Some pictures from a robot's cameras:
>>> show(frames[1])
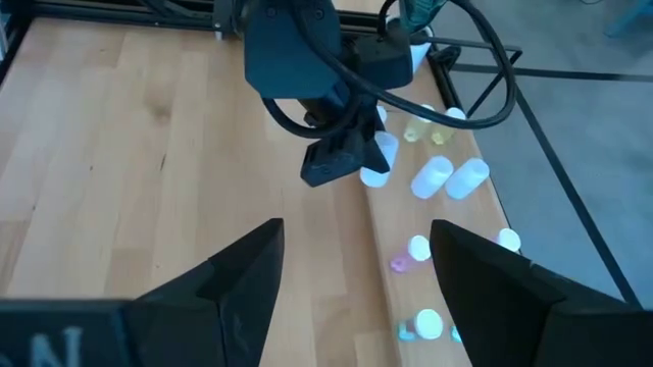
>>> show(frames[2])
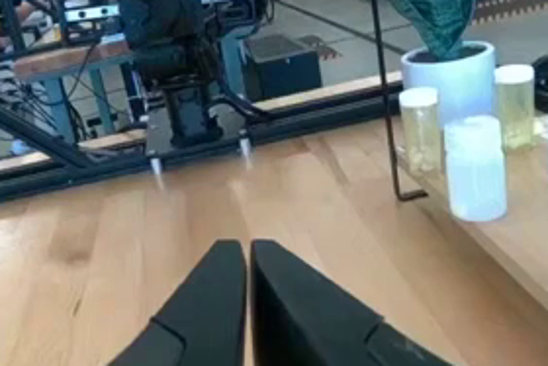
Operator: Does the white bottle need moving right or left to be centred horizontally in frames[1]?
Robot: left
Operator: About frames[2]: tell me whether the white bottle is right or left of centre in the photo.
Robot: right
